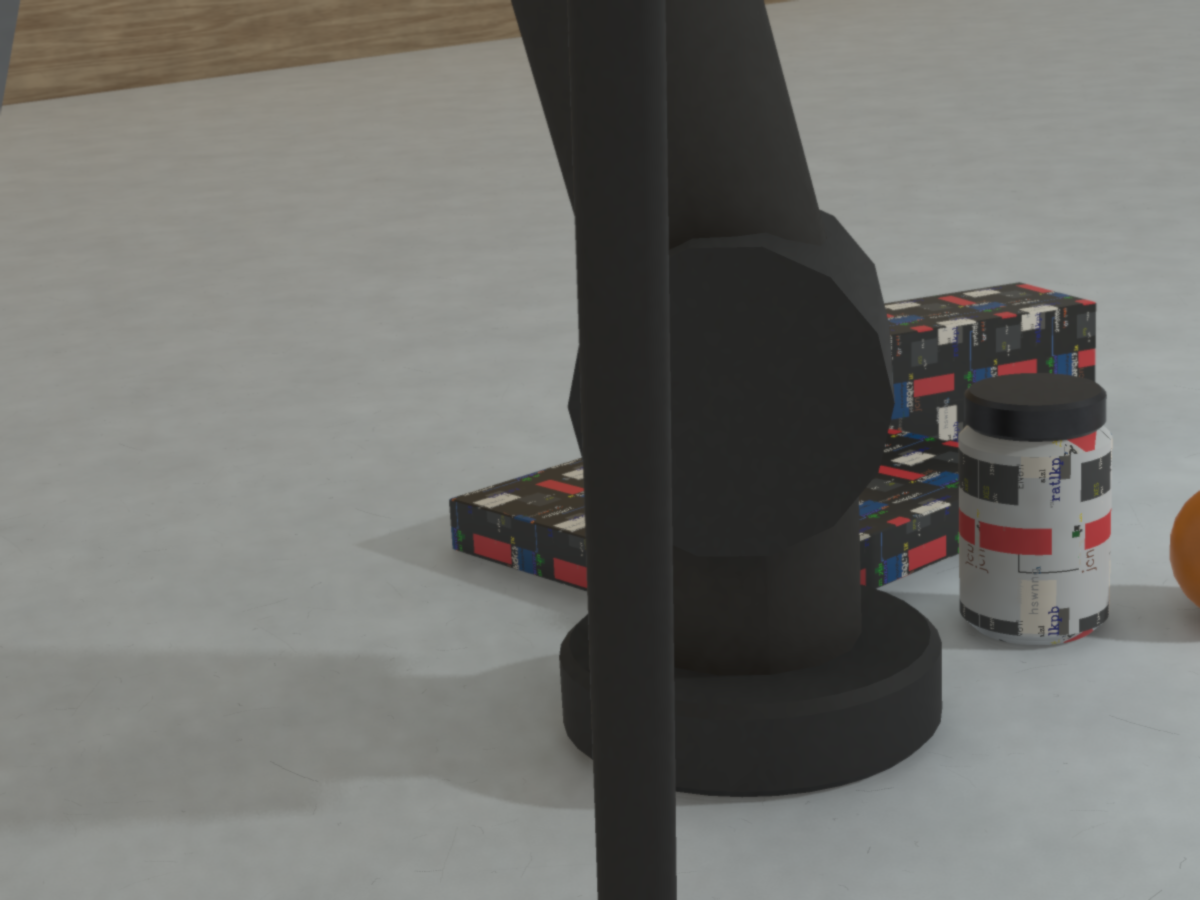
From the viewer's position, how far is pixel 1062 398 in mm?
819

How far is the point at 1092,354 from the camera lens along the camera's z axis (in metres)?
1.121

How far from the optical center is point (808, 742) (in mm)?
711

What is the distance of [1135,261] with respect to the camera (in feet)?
5.199

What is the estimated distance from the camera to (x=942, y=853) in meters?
0.671

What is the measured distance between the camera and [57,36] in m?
3.289

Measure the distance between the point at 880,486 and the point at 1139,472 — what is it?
171 millimetres

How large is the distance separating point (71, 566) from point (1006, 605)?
0.457 meters

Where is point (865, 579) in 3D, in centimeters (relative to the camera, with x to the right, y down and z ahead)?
(11.7, 5.7, 90.7)

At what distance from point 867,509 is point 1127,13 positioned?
3086 mm

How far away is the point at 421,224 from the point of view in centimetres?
193.0

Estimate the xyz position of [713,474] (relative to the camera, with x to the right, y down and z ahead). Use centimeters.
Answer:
(3.9, 0.8, 69.7)

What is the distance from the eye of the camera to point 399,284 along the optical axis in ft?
5.423

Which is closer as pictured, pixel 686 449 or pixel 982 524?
pixel 686 449

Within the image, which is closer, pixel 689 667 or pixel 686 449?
pixel 686 449

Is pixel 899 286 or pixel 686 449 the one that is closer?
pixel 686 449

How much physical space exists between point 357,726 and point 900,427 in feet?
1.299
